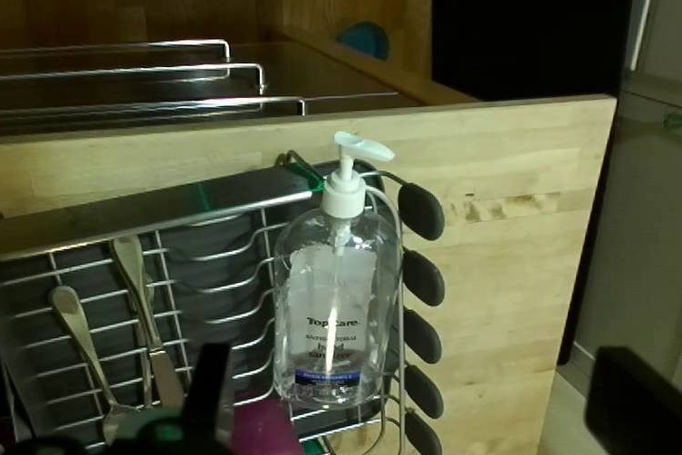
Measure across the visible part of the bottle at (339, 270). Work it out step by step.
Physical size ≈ 9.5 cm
Opposite edges: (274, 270), (398, 270)
Size in the image = 398 − 274 = 124 px
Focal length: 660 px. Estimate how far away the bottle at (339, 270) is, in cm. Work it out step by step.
Depth = focal length × physical size / size in the image = 660 × 9.5 / 124 = 50.6 cm
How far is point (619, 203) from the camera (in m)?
1.183
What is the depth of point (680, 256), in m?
1.074
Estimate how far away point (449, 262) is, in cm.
69.0
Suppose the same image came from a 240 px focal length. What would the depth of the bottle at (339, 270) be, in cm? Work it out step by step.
Depth = focal length × physical size / size in the image = 240 × 9.5 / 124 = 18.4 cm
